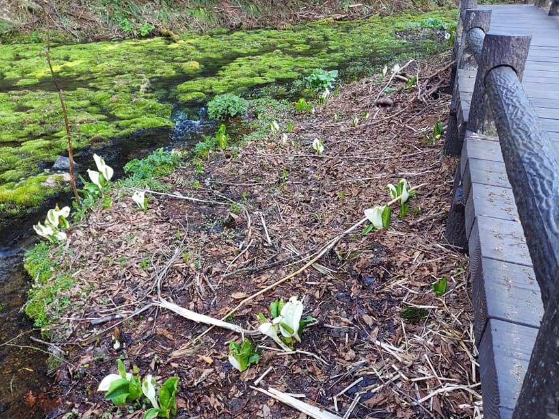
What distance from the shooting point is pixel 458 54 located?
3.65 meters

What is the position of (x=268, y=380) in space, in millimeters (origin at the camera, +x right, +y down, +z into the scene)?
(-44, 672, 1684)

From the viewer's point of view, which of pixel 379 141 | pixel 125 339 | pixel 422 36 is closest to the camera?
pixel 125 339

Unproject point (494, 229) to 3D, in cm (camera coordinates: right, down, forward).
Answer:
(76, 7, 154)

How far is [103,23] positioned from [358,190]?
8.65 meters

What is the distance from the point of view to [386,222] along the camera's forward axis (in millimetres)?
2304

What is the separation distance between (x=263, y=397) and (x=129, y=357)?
67 cm

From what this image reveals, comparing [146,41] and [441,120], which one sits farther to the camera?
[146,41]

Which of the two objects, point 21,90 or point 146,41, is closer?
point 21,90

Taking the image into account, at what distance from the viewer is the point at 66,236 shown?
2739 millimetres

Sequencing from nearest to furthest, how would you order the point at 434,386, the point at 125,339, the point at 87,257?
the point at 434,386 < the point at 125,339 < the point at 87,257

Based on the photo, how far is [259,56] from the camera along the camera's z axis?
24.2 feet

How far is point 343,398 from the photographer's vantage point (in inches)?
61.4

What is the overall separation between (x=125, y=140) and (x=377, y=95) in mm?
2695

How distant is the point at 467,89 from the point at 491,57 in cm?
101

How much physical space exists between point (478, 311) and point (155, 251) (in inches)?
71.1

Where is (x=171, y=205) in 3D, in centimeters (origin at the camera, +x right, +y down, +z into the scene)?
(-77, -3, 305)

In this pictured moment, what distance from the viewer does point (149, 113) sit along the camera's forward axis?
16.1 feet

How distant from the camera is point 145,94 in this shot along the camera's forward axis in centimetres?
556

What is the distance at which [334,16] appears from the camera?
36.4ft

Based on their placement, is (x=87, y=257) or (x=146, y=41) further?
(x=146, y=41)

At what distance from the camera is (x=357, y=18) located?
11252 mm

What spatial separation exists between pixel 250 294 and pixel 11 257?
1.66 meters
